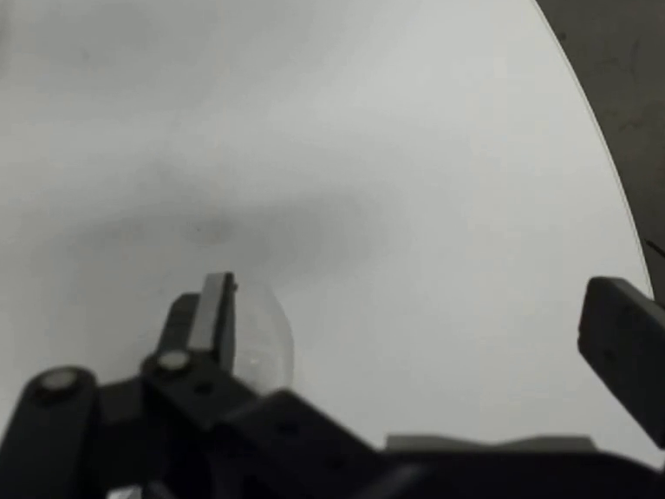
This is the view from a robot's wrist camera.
Question: For the spot at (154, 57) and the spot at (603, 476), how much farther from the camera is the first?
Options: 6.6 in | 4.0 in | 10.8 in
Answer: 6.6 in

Question: Estimate the true distance between the spot at (603, 476) and the spot at (154, 57).
Options: 9.2 in | 4.6 in
Answer: 9.2 in

Question: How far is the spot at (28, 76) from where the picture was taken?
Options: 16.7 in | 10.1 in | 27.9 in
Answer: 10.1 in

Question: depth from camera for the spot at (419, 82)
Options: 11.1 in | 23.4 in | 49.1 in
Answer: 11.1 in

Question: does the spot at (214, 70) sit further than 20 in away from the lens
Options: No | Yes
Answer: No

Question: What is the depth value of the spot at (15, 357)?
Options: 5.3 in | 10.3 in | 2.7 in
Answer: 10.3 in

Question: Need depth of the spot at (334, 334) from the camera.
Options: 11.1 in | 17.9 in | 28.8 in | 6.9 in
Answer: 11.1 in

Question: Distance between the spot at (15, 357) and the spot at (334, 334) please
Options: 14.9 in | 10.6 in | 5.4 in | 7.5 in
Answer: 5.4 in

